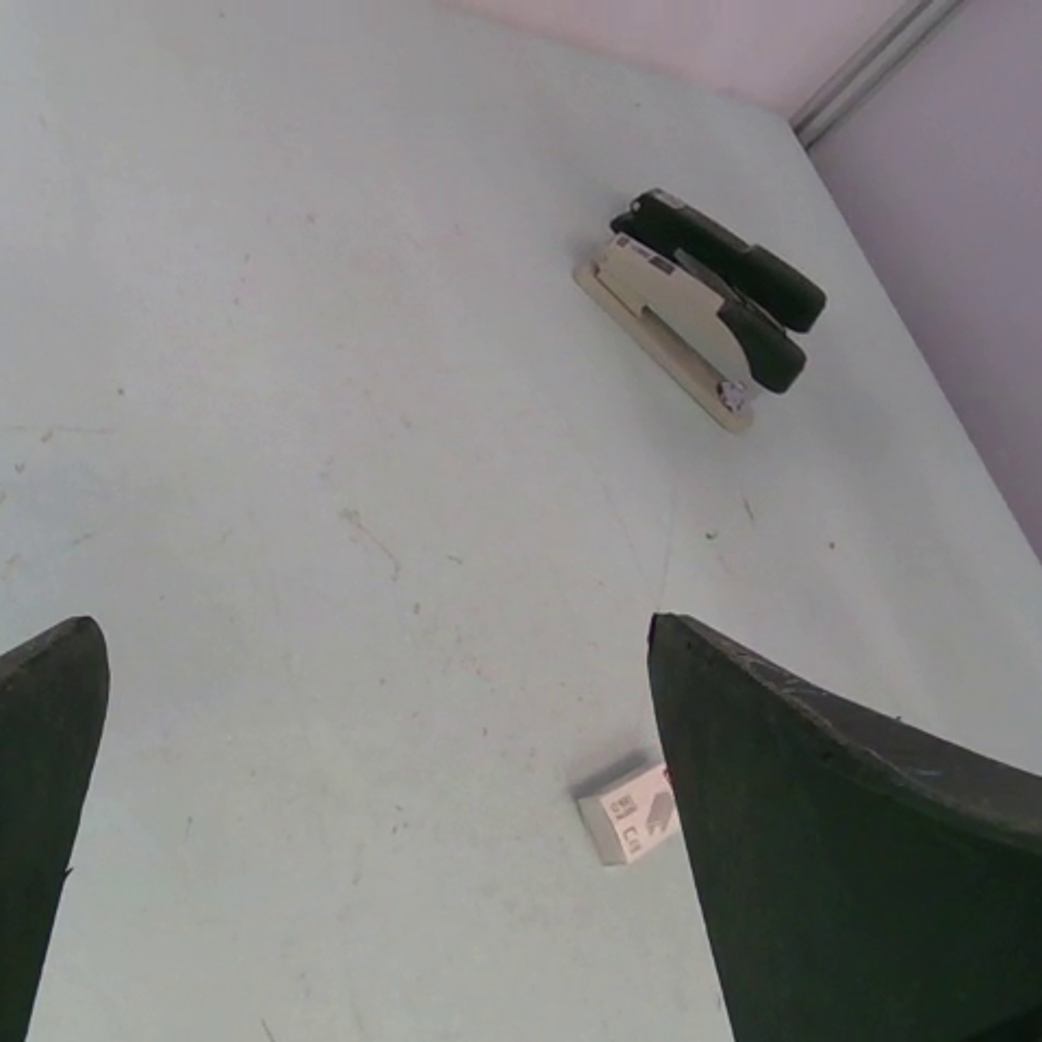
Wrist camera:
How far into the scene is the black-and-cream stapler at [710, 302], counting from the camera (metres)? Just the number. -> 0.577
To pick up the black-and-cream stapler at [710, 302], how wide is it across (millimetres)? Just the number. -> 101
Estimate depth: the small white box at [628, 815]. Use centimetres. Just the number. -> 40.5
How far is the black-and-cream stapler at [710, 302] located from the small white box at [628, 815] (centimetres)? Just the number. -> 32.9
